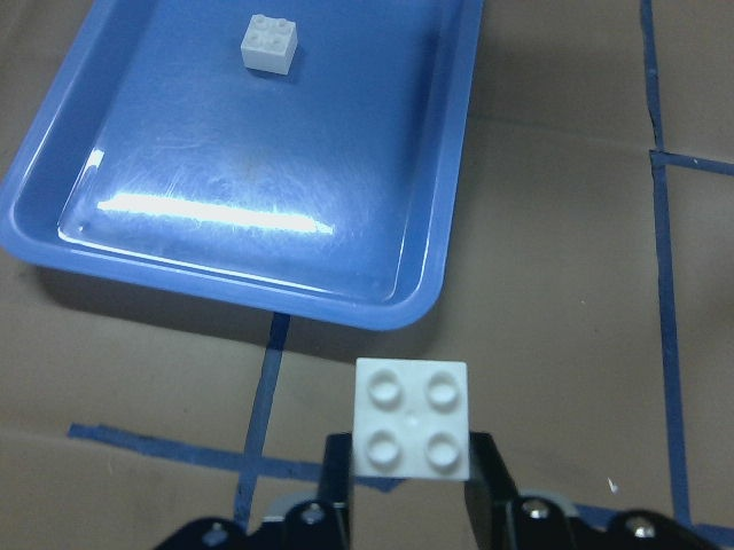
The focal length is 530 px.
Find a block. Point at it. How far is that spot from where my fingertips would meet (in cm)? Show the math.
Where the fingertips would meet: at (408, 466), depth ≈ 16.0 cm
Block: at (411, 403), depth ≈ 14.9 cm
Forward = object depth - fingertip depth = 14.9 - 16.0 = -1.1 cm
Right of the fingertips ≈ 0.0 cm
Down from the fingertips ≈ -2.2 cm
Straight-line distance = √(forward² + right² + down²) = √((-1.1)² + 0.0² + (-2.2)²) = 2.5 cm
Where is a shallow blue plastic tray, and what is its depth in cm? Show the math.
Location: (174, 169)
Opposite edges: (41, 108), (457, 168)
Span in the image = √((457 - 41)² + (168 - 108)²) = 420 px
True span ≈ 25.1 cm
Depth = focal length · true span / span in the image = 530 · 25.1 / 420 = 31.7 cm
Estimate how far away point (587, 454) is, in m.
0.290
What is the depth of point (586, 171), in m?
0.356
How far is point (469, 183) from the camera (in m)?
0.347
